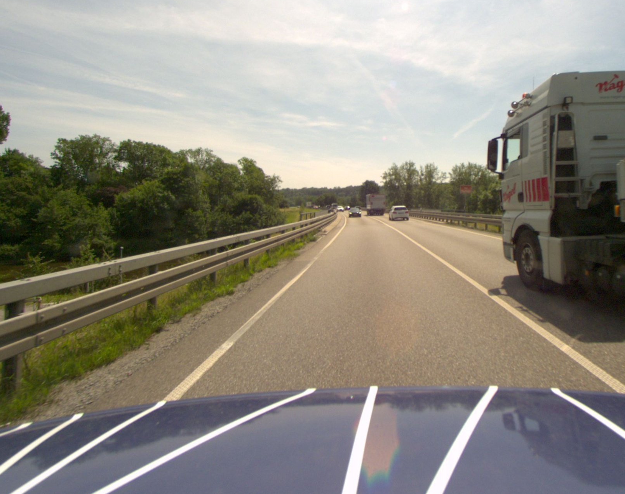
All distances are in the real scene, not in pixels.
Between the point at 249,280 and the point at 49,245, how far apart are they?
81703 millimetres

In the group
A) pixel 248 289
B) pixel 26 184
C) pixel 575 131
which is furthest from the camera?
pixel 26 184

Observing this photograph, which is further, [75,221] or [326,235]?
[75,221]

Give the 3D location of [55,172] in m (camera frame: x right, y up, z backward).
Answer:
(-55.53, 17.24, -88.91)

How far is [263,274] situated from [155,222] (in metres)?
84.8

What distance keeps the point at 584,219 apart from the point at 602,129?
1.12 m

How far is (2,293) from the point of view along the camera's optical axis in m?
36.7

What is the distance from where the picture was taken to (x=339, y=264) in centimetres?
1044

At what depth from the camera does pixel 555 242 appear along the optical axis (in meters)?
4.57

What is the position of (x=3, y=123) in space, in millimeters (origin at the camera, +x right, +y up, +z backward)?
(-62055, 26029, -83221)

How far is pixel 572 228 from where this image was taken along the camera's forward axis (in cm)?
415

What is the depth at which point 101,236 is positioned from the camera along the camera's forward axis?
8134 cm

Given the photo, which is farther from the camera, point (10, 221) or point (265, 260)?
point (10, 221)

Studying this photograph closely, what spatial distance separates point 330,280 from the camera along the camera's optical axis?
8320mm

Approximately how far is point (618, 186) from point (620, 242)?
669 millimetres

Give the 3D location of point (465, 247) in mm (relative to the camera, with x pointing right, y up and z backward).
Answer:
(5781, -42, -12485)

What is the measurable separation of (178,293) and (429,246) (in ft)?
32.8

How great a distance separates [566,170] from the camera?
4151 millimetres

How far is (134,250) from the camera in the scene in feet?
276

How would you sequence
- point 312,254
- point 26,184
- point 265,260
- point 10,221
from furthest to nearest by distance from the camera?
point 26,184 > point 10,221 > point 312,254 > point 265,260

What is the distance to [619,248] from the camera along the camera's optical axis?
3485mm

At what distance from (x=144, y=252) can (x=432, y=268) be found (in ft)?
278

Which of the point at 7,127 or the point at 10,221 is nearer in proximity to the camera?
the point at 10,221
